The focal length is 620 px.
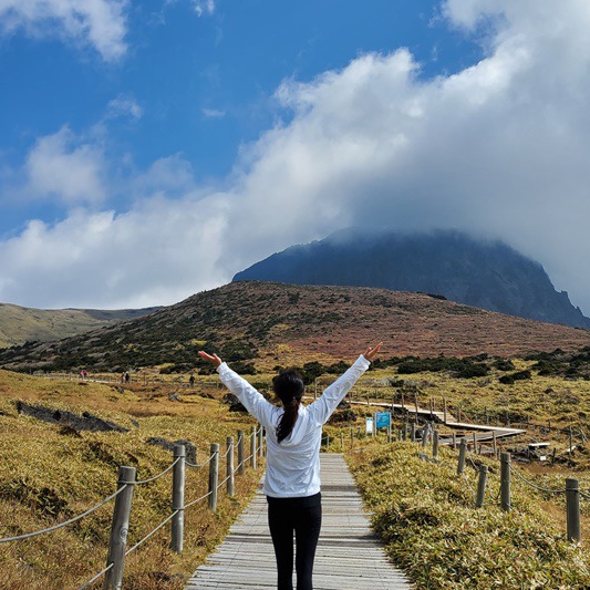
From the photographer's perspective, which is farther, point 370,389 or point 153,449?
point 370,389

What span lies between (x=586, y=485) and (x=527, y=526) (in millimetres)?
13317

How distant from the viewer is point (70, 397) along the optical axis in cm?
3401

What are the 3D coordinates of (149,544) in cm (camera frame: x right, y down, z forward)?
(-220, 377, 944)

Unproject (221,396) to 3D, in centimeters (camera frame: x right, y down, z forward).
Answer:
(-578, 806, 4908)

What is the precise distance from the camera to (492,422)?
4046 cm

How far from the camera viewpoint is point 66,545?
9204mm

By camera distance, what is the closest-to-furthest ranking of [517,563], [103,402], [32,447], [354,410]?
1. [517,563]
2. [32,447]
3. [103,402]
4. [354,410]

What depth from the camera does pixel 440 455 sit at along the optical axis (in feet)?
68.6

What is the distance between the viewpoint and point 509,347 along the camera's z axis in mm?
79157

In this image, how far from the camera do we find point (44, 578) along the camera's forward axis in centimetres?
732

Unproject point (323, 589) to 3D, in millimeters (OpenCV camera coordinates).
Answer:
(345, 3584, 7676)

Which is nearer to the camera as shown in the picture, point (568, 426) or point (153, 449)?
point (153, 449)

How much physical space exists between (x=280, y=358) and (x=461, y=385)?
86.4 feet

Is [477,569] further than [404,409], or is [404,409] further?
[404,409]

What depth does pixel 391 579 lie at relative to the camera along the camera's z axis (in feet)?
27.2

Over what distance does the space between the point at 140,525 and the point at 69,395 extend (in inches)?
1020

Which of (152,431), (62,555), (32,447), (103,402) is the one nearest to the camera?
(62,555)

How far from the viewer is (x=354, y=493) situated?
54.4 ft

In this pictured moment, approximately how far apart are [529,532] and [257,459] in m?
14.7

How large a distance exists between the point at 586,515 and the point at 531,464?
10.6m

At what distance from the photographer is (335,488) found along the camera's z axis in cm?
1738

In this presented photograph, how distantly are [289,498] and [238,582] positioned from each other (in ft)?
10.0
